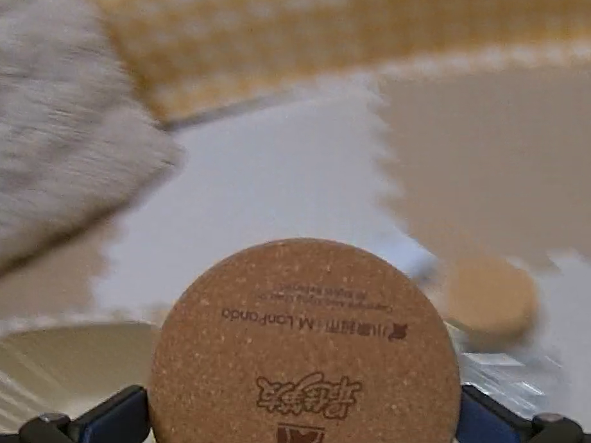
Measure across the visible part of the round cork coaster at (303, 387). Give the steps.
Physical size: about 8.5 cm
Opposite edges: (150, 378), (459, 378)
Size in the image = 459 - 150 = 309 px
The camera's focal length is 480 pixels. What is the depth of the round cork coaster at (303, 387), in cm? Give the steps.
Distance from the camera = focal length * physical size / size in the image = 480 * 8.5 / 309 = 13.2 cm
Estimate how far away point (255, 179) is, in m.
0.467
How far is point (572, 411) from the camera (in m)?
0.250
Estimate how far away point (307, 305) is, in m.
0.131
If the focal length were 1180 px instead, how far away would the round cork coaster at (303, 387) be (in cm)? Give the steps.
Distance from the camera = focal length * physical size / size in the image = 1180 * 8.5 / 309 = 32.5 cm
